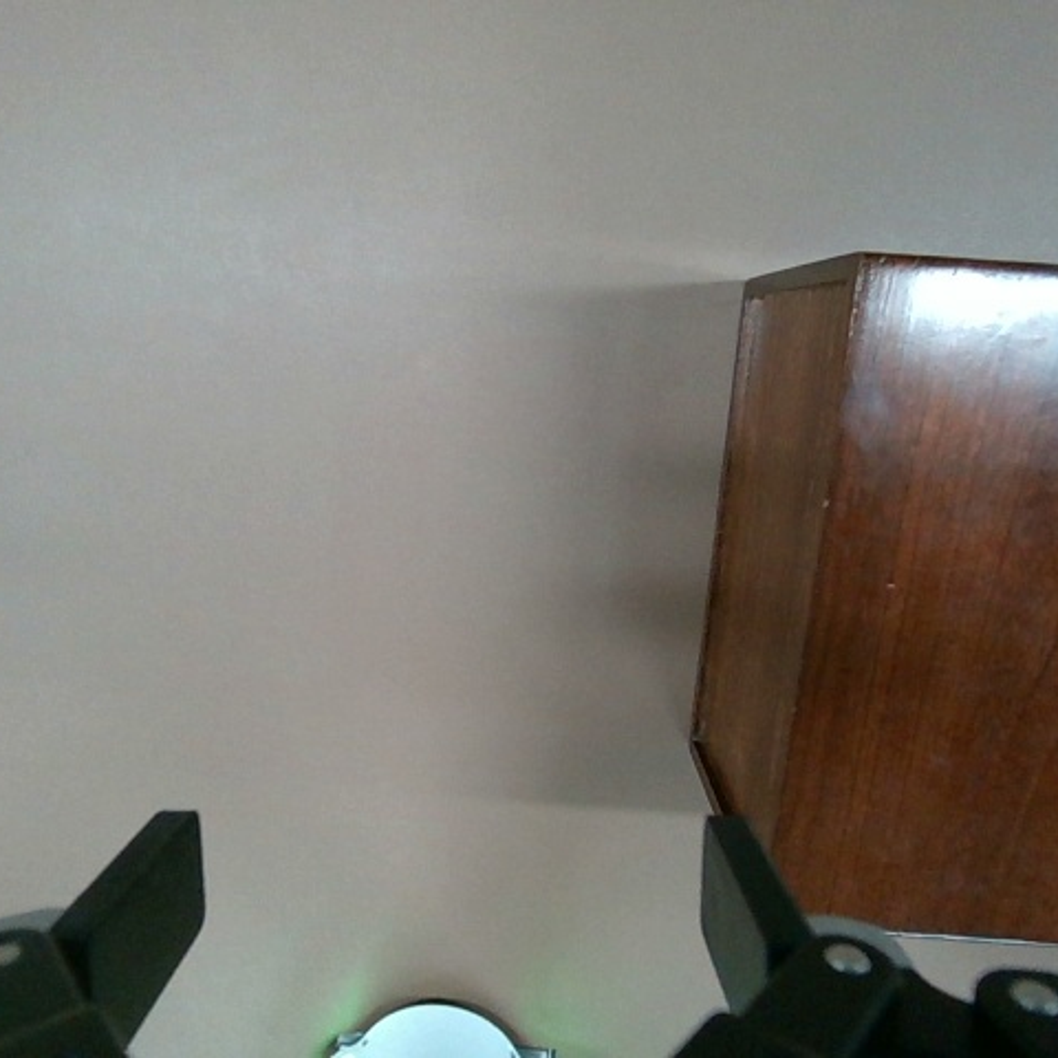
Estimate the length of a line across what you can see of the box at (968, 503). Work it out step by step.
Actual size ~ 34.0 cm
Opposite edges: (940, 930), (985, 262)
Size in pixels = sqrt((985 - 940)**2 + (930 - 262)**2) = 670 px
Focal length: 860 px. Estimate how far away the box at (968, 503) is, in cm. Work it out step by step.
Distance = focal length * actual size / size in pixels = 860 * 34.0 / 670 = 43.6 cm
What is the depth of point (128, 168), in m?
0.574
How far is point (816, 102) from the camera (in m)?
0.553
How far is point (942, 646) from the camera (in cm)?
41.5
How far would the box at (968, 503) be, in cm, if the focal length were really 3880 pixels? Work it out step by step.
Distance = focal length * actual size / size in pixels = 3880 * 34.0 / 670 = 196.9 cm
